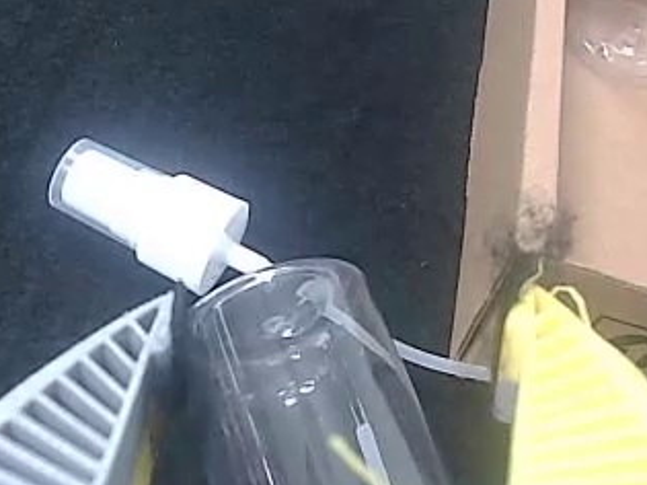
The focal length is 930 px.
Which is the closer of the two, the point at (101,481) or the held bottle near (317,457)? The point at (101,481).
Which is the closer of the two, the point at (354,323) or the point at (29,15)? The point at (354,323).
Which is the closer of the two, the point at (356,303) or the point at (21,401)? The point at (21,401).
Which is the closer of the two, the point at (617,124) or the point at (48,399)? The point at (48,399).
